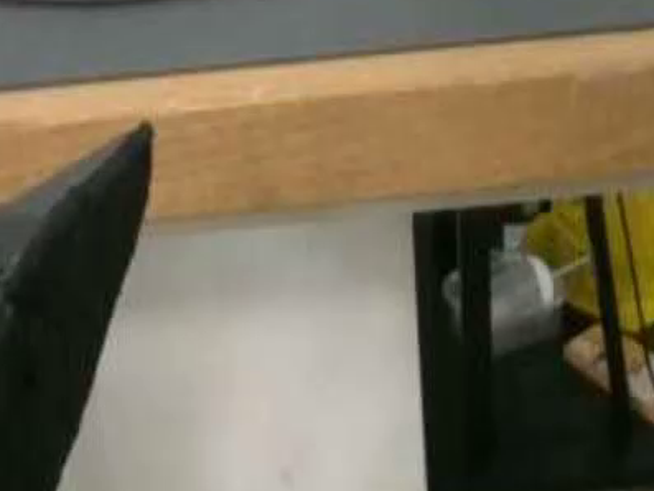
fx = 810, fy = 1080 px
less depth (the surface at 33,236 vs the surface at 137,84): The surface at 33,236
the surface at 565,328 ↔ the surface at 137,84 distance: 130.1 cm
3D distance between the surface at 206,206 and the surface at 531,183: 8.1 cm
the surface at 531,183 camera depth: 19.7 cm
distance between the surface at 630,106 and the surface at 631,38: 1.6 cm
